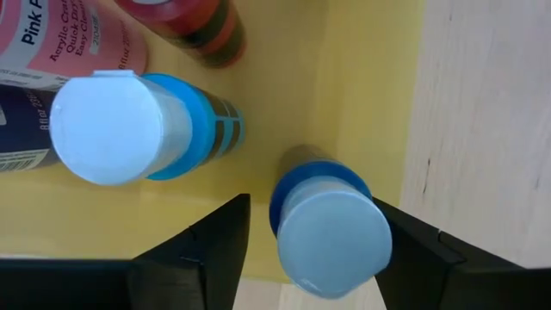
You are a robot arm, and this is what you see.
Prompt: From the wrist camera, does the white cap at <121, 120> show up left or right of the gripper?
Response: Left, I think.

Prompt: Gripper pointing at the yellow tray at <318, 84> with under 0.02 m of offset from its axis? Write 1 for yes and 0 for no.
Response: 0

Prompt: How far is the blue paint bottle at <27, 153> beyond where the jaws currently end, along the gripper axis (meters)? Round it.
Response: Roughly 0.03 m.

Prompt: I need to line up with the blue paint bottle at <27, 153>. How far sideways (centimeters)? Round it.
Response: Estimate: 13 cm to the left.

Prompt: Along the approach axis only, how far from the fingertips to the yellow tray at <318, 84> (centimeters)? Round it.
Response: 7 cm along the approach axis.

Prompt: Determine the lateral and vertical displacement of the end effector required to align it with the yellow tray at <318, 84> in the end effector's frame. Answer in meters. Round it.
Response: You'd move 0.01 m to the right and 0.04 m up.

